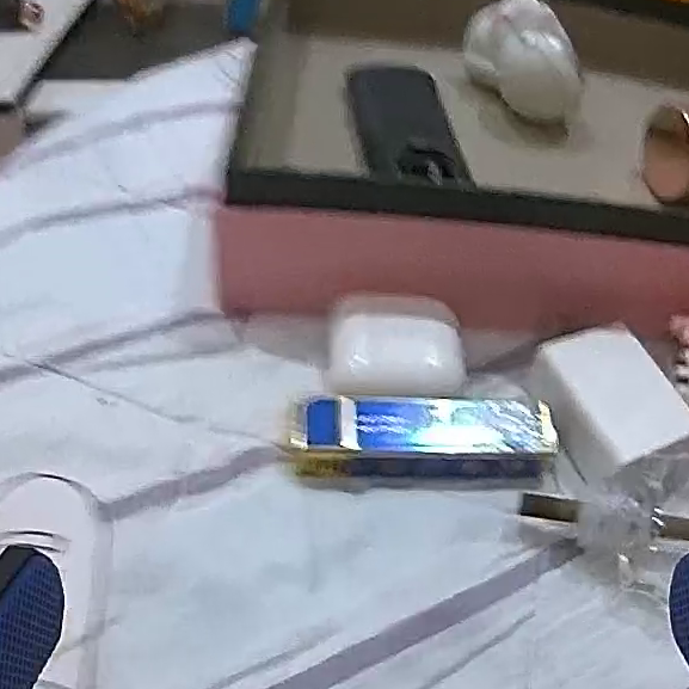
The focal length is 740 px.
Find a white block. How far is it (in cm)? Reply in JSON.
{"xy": [611, 398], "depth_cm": 22.4}
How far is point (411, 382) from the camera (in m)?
0.228
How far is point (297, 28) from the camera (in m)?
0.399
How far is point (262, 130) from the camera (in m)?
0.304
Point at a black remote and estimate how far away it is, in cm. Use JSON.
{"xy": [405, 117], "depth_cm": 32.4}
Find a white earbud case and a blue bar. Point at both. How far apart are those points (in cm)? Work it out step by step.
White earbud case: pixel (393, 344), depth ≈ 23.2 cm
Blue bar: pixel (423, 437), depth ≈ 21.5 cm
Difference across the image ≈ 2.9 cm
Depth difference = 23.2 − 21.5 = 1.7 cm
Distance = √(difference across the image² + depth difference²) = √(2.9² + 1.7²) = 3.4 cm
